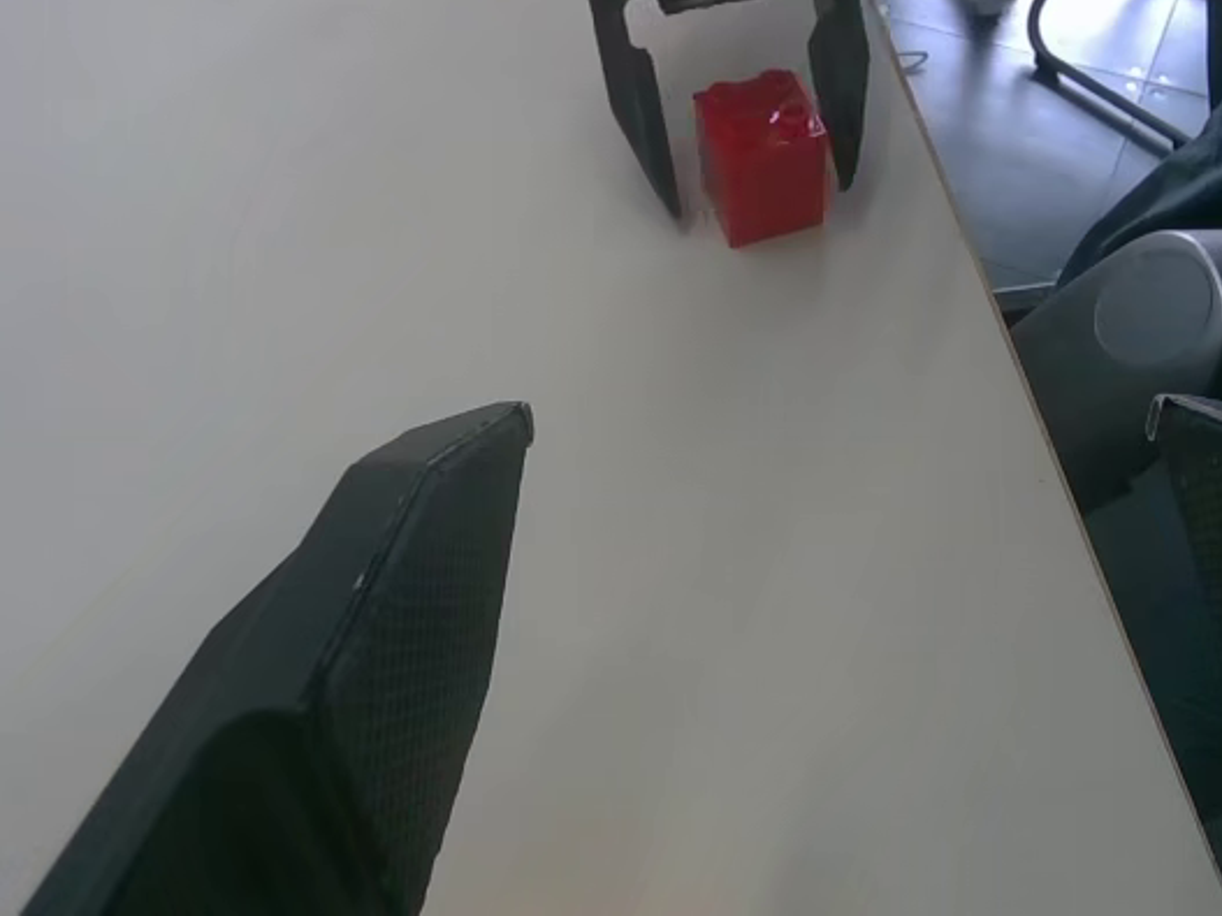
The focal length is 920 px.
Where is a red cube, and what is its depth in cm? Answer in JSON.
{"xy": [766, 144], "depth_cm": 26.6}
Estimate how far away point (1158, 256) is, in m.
0.422
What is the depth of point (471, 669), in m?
0.080
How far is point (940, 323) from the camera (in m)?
0.269
